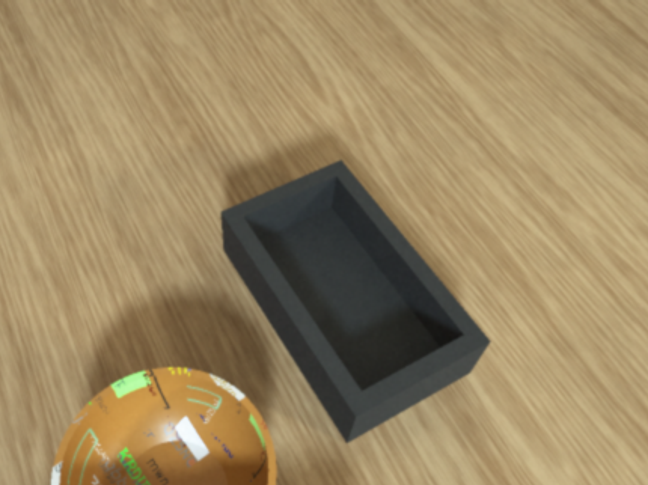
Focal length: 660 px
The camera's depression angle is 54°.
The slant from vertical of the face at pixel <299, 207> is 0°.
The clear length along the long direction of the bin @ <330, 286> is 0.103 metres.
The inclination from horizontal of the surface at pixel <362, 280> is 0°.
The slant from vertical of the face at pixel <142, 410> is 29°.
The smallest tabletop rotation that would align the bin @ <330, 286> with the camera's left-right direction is 58°.
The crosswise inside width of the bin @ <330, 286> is 0.053 metres.
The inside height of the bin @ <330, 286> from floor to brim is 0.025 metres.
